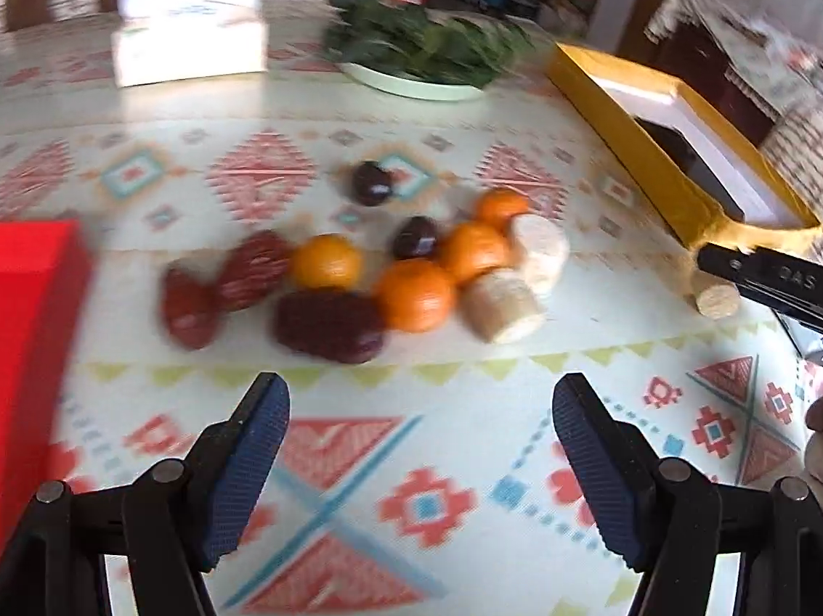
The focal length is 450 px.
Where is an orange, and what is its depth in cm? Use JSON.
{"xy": [413, 293], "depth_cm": 19.5}
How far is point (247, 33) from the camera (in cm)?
33.4
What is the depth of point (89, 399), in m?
0.150
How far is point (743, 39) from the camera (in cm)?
109.3
